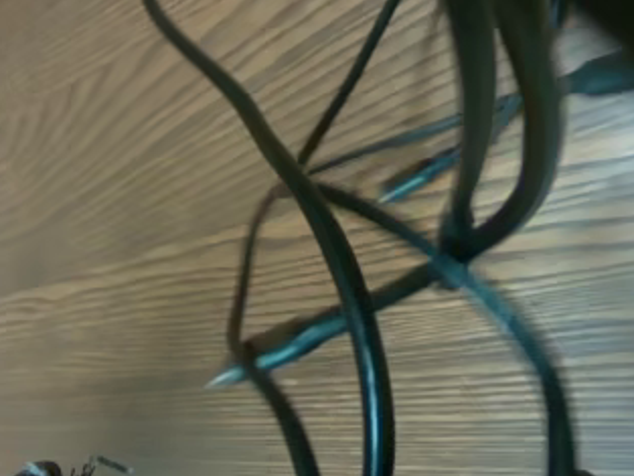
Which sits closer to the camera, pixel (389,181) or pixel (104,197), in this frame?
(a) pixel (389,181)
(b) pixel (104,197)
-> a
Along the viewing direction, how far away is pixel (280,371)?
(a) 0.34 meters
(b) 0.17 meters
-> a
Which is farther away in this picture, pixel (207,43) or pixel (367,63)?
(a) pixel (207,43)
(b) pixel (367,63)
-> a
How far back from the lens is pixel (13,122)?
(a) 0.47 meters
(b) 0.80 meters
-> a
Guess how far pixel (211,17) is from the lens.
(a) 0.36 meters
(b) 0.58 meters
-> a
